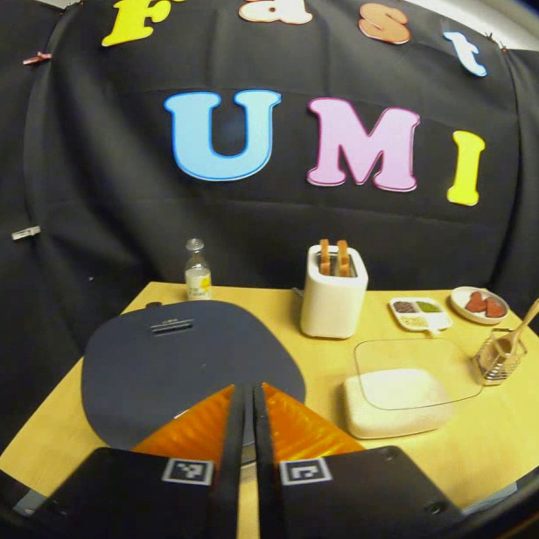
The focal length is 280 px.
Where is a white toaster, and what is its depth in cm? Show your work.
Pixel: (334, 294)
Edge pixels: (303, 289), (364, 295)
Size in pixels = sqrt((364 - 303)^2 + (295 - 289)^2) = 61 px
Real size ≈ 12.6 cm
Distance = focal length * real size / size in pixels = 280 * 12.6 / 61 = 57.8 cm
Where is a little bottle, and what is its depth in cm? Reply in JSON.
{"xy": [196, 270], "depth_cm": 69.0}
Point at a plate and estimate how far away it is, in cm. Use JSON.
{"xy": [479, 304], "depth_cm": 60.8}
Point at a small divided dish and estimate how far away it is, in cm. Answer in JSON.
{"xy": [421, 312], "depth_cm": 62.8}
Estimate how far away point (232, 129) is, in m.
0.709
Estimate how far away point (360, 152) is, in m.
0.716
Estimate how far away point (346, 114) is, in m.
0.676
